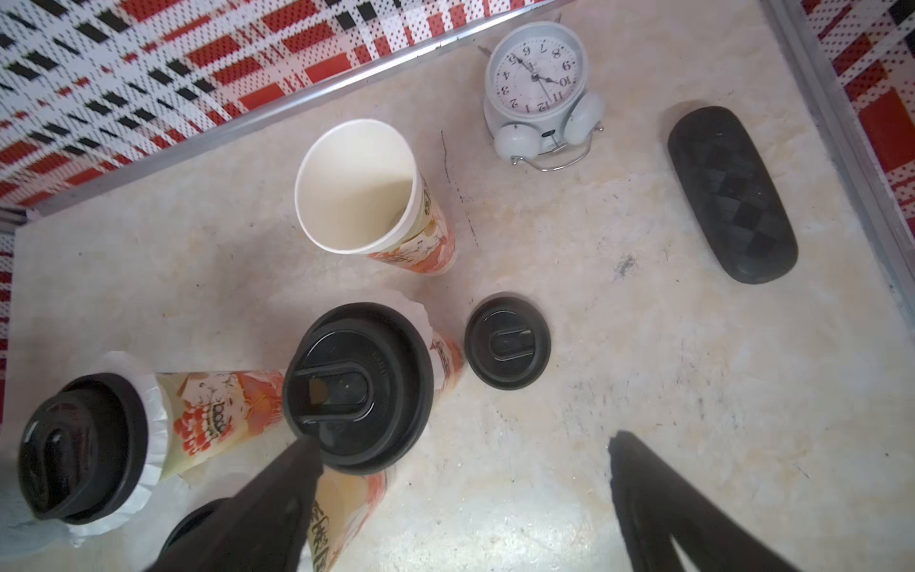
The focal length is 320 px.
Prompt: Suppose the frame were flipped horizontally; would the white alarm clock then be leftward of the uncovered cup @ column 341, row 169?
Response: yes

Prompt: Would a hand coming straight in from the right edge of the frame pass the black lid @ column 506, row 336's horizontal position before reaching the uncovered cup's?
Response: yes

Prompt: In top-left-origin pixel coordinates, would checking whether the y of the black lid exceeds the y of the white alarm clock return true?
Response: yes

Prompt: With scissors working down from the picture's top, which of the black lid or the uncovered cup do they reach first?
Response: the uncovered cup

